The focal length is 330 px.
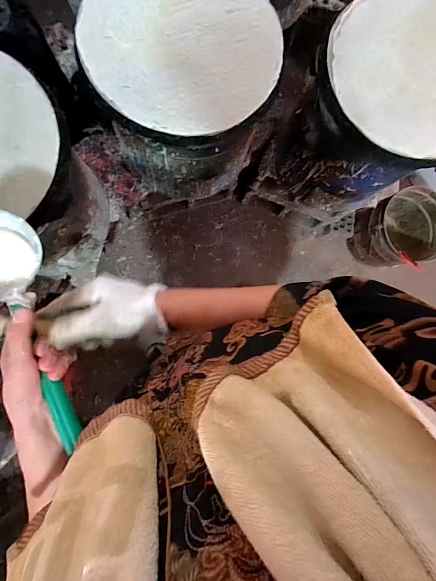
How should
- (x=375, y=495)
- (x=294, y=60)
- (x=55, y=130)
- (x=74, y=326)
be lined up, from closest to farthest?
1. (x=375, y=495)
2. (x=74, y=326)
3. (x=55, y=130)
4. (x=294, y=60)

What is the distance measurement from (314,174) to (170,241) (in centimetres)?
75.3

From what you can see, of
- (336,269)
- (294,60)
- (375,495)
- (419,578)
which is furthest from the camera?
(336,269)

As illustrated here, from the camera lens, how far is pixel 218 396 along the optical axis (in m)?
0.208

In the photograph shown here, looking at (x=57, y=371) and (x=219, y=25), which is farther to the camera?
(x=219, y=25)

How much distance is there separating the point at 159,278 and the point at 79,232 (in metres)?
0.695

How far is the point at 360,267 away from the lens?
4.737 ft

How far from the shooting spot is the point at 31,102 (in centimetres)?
56.2

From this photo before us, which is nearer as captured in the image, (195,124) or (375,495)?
(375,495)

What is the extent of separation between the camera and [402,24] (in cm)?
62.4

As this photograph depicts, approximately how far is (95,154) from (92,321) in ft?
2.586

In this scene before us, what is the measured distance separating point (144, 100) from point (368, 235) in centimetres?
100.6

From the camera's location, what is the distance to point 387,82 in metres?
0.623

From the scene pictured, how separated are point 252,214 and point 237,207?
0.228 feet

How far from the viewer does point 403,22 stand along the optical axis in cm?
62.5

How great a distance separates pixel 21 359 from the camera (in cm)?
35.2

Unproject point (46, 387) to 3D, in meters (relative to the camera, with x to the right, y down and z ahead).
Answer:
(-0.181, 0.102, 0.362)

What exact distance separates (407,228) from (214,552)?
4.909 ft

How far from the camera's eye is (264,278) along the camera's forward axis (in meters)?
1.456

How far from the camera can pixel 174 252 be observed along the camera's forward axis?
1459 mm

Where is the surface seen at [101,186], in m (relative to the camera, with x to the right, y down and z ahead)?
(-0.345, -0.309, 0.964)

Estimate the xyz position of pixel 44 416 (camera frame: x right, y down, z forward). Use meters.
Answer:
(-0.180, 0.130, 0.359)

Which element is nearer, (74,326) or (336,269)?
(74,326)
